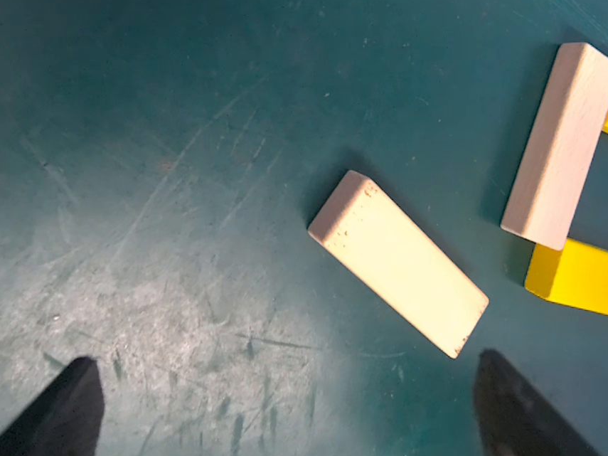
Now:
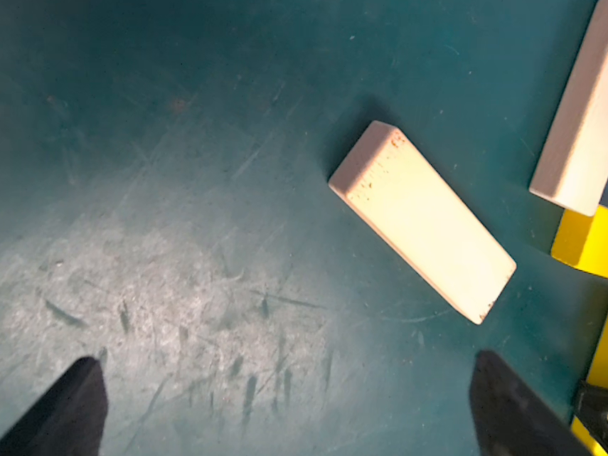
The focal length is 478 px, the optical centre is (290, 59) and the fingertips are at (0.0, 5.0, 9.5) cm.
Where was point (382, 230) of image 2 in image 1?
[360, 273]
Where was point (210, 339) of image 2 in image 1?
[199, 382]
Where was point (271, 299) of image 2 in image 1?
[256, 341]
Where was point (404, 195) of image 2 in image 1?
[379, 240]
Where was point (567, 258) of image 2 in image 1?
[539, 290]
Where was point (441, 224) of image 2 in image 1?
[414, 265]
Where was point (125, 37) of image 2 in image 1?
[115, 106]
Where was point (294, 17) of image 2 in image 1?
[272, 79]
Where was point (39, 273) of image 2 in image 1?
[37, 327]
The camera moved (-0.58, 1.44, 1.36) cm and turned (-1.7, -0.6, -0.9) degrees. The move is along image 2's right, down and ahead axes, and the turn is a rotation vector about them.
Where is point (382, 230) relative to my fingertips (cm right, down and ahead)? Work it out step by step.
Same point in image 1: (360, 273)
Lens distortion: small, but non-square pixels can throw off triangulation
Depth ≈ 16.7 cm
Right of the camera ≈ 3.2 cm
Down from the camera ≈ 5.6 cm
From the fingertips = (right, down, depth) − fingertips = (3.2, 5.6, 16.7) − (0.0, 5.0, 9.5) = (3.2, 0.6, 7.2) cm
Would closing now pinch that exact spot? no
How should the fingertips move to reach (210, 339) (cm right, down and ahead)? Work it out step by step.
Same point in image 1: (199, 382)
Lens distortion: small, but non-square pixels can throw off triangulation
Depth ≈ 15.8 cm
Right of the camera ≈ -2.6 cm
Down from the camera ≈ 8.7 cm
From the fingertips = (right, down, depth) − fingertips = (-2.6, 8.7, 15.8) − (0.0, 5.0, 9.5) = (-2.6, 3.7, 6.3) cm
Would closing now pinch that exact spot? no
